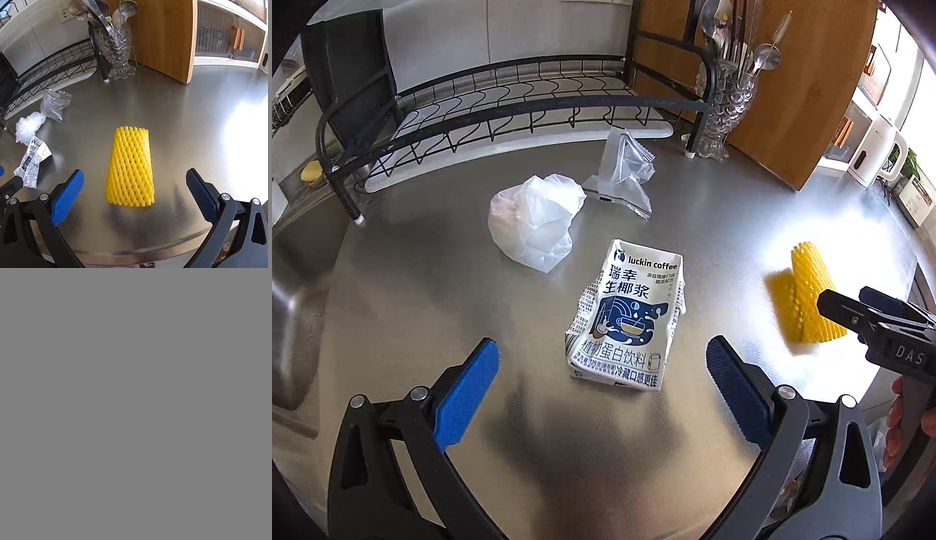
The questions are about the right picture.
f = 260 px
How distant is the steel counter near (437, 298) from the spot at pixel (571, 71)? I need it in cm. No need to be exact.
Around 40 centimetres
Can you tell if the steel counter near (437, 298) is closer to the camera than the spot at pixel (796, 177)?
Yes
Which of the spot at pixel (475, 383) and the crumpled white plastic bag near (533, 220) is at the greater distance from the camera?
The crumpled white plastic bag near (533, 220)
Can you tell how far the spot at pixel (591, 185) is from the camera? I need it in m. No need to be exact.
Around 0.21 metres
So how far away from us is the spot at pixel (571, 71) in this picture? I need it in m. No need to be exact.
Around 0.34 metres
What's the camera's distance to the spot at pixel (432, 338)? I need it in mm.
Around 137 millimetres
